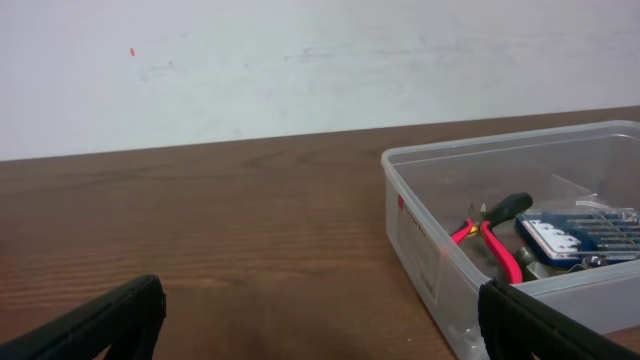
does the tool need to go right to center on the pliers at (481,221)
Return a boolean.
True
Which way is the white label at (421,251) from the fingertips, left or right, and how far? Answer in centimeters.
7.9 centimeters right.
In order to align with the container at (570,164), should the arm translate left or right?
Right.
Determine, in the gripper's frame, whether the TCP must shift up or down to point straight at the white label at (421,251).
Down.
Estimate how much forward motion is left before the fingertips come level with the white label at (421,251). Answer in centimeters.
About 13.4 centimeters.
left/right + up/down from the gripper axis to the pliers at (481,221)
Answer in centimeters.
16.6 centimeters right and 11.4 centimeters down.
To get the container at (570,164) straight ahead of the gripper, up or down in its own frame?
Down.
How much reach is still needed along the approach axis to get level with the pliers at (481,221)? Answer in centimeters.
About 21.3 centimeters.
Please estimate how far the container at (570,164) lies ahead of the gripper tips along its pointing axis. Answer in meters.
About 0.294 meters.
